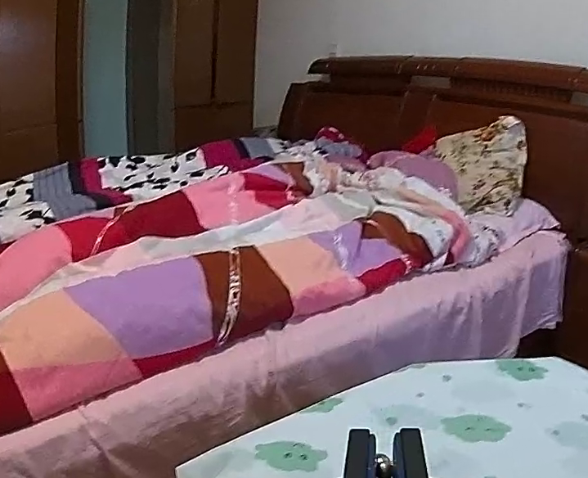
Where along the depth axis is the point at 49,157, counting from the camera? In m, please. Format: JSON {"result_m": 2.86}
What's the difference between how far the point at 527,200 is and how far the point at 415,217 is from the camera? In m, please. Format: JSON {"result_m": 0.28}
From this vantage point, how far off is the point at 190,191? In m, please. Format: JSON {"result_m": 1.26}
